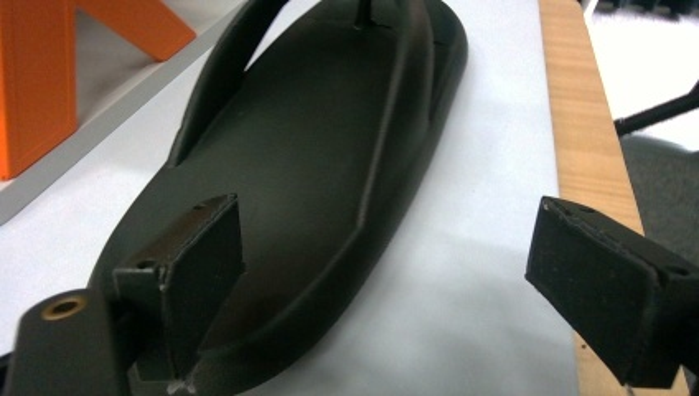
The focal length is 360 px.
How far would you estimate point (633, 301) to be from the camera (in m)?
0.066

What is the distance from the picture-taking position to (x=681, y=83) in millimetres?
1251

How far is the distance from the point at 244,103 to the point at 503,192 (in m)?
0.132

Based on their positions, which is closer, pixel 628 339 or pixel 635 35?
pixel 628 339

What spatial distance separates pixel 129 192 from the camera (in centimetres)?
16.7

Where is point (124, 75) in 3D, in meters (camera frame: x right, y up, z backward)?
(-0.139, 0.076, -0.220)

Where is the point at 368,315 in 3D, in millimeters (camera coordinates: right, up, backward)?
(7, -42, -127)

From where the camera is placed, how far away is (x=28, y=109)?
0.519 feet

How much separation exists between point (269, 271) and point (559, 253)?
0.082 metres

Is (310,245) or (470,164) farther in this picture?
(470,164)

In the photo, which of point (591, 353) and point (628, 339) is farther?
point (591, 353)

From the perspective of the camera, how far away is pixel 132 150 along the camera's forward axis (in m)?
0.186

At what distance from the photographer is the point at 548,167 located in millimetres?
178

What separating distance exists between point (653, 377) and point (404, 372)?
66mm

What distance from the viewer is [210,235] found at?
78 millimetres

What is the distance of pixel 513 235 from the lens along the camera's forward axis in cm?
15.0

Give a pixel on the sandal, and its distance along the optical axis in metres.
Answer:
(314, 165), 0.151 metres

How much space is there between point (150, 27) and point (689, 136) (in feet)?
4.762
